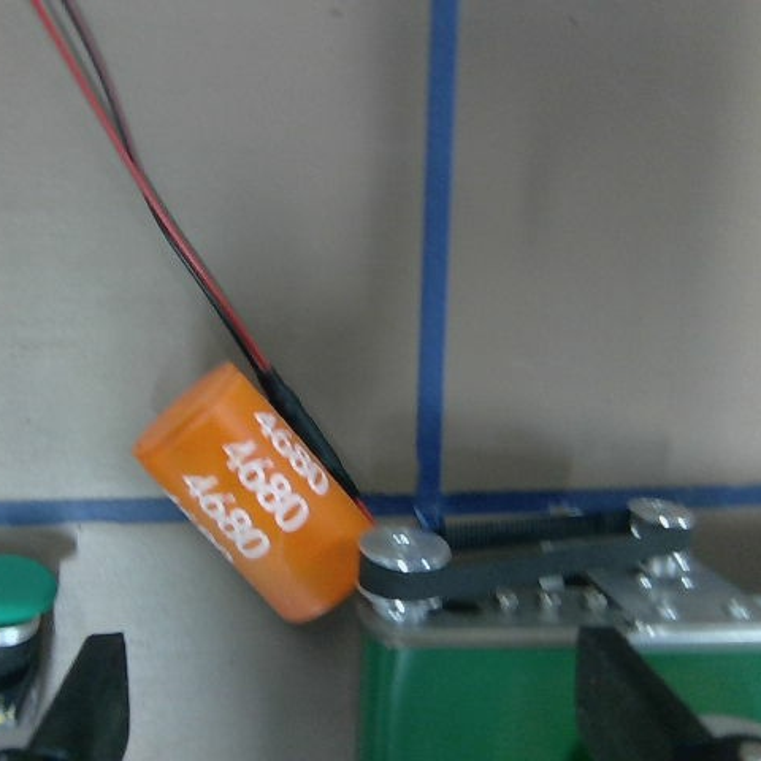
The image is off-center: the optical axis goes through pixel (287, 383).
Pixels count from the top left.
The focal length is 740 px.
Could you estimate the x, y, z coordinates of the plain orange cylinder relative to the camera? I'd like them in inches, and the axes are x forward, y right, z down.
9.1, -0.8, 0.9
